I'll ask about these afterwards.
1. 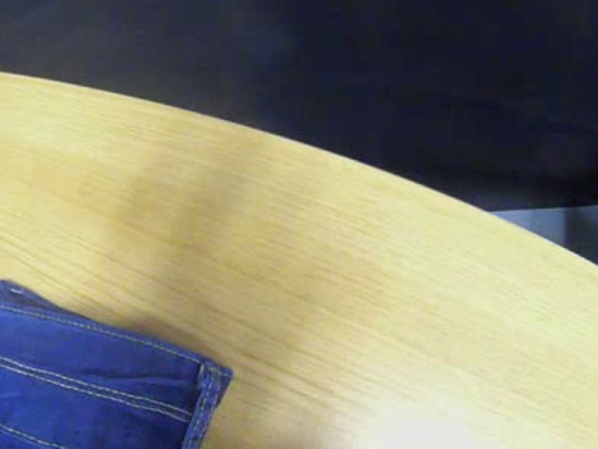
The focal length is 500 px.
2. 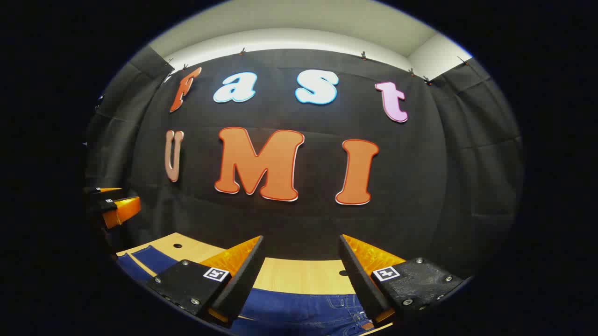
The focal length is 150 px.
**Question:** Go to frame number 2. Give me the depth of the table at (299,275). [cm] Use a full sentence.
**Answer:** From the lens, the table at (299,275) is about 51.5 cm away.

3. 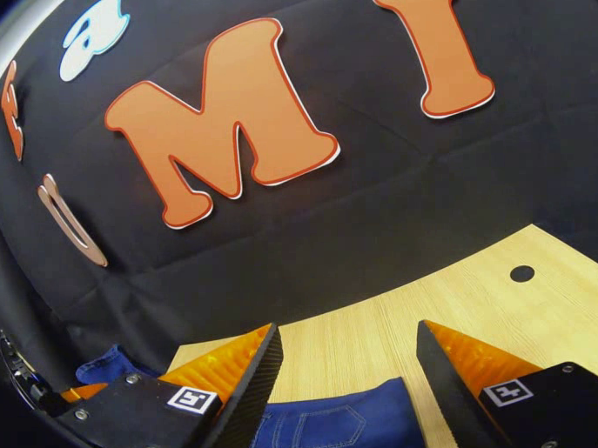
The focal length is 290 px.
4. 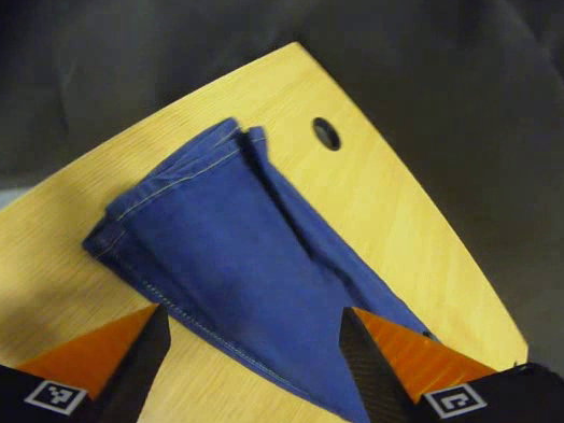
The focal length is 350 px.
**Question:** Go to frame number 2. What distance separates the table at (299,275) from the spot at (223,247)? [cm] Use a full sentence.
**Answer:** The segment joining the table at (299,275) and the spot at (223,247) has a length of 44.7 cm.

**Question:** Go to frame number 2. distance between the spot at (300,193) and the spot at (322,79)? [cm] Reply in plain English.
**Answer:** Straight-line distance, the spot at (300,193) to the spot at (322,79): 61.8 cm.

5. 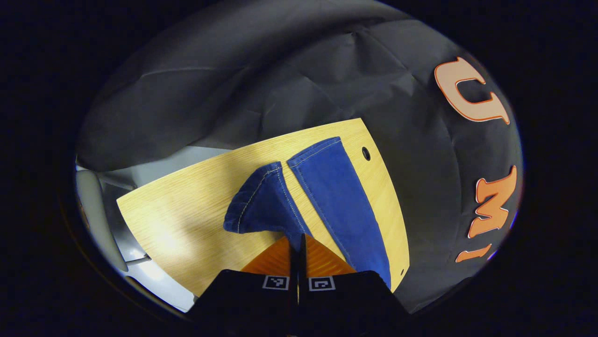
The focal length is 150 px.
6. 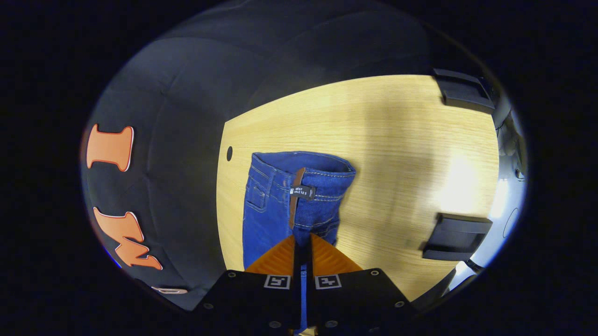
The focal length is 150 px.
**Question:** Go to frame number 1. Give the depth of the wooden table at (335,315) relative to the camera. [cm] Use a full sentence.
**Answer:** In camera coordinates, the wooden table at (335,315) has a depth of 21.8 cm.

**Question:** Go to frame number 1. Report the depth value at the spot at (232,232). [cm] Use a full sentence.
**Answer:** Seen from the camera, the spot at (232,232) lies at a depth of 23.7 cm.

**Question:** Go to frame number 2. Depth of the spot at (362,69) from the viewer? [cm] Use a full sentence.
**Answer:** Measured from the camera, the spot at (362,69) is 59.1 cm away.

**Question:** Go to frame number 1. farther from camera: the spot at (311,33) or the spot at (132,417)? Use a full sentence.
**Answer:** When the spot at (311,33) and the spot at (132,417) are compared by camera distance, the farther is the spot at (311,33).

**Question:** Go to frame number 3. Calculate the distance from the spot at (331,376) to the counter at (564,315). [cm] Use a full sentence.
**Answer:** The counter at (564,315) lies at a distance from the spot at (331,376) of about 45.6 cm.

